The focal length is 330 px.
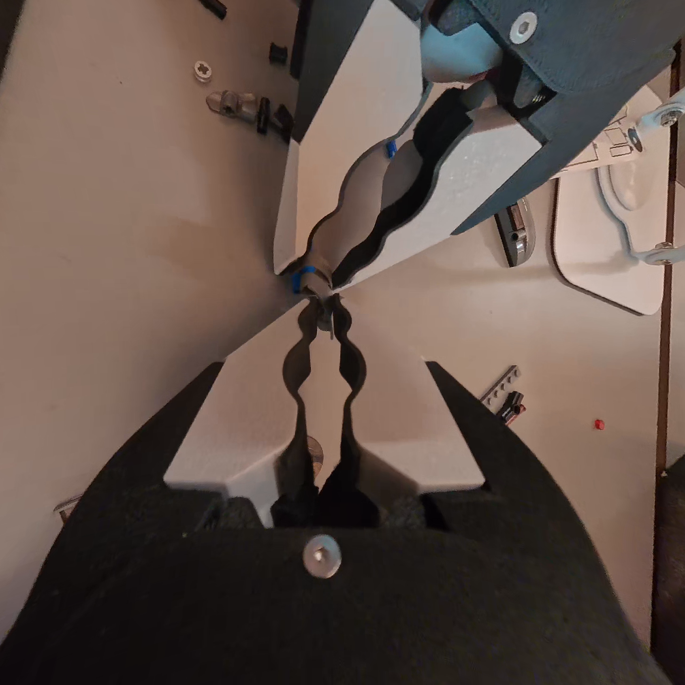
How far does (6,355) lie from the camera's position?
114 millimetres

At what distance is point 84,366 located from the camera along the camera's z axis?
125 millimetres

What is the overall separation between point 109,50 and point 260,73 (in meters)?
0.065

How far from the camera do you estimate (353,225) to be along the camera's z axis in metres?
0.182

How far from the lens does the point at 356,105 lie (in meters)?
0.095

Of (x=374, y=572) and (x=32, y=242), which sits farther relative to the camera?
(x=32, y=242)

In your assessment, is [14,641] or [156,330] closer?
[14,641]

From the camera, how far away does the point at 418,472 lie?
0.067 meters

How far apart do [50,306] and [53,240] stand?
0.084 feet

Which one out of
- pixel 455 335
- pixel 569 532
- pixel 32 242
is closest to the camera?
pixel 569 532

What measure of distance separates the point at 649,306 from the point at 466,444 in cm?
36.4

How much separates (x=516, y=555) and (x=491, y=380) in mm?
189

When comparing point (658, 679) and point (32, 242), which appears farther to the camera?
point (32, 242)

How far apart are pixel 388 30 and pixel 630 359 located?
35.3 cm

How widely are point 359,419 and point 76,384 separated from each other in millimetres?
118

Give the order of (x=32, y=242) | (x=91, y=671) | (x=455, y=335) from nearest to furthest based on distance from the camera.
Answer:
(x=91, y=671) < (x=32, y=242) < (x=455, y=335)

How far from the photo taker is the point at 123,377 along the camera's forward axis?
5.15 inches

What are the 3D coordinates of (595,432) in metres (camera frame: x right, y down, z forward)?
(0.208, 0.074, 0.284)

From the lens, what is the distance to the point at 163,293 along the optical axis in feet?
0.452

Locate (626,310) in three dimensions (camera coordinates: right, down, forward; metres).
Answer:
(0.258, -0.030, 0.311)

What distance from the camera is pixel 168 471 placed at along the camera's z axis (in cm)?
6.4

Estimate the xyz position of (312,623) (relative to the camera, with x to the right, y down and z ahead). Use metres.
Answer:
(-0.004, 0.037, 0.044)

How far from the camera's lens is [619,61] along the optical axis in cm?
8.8
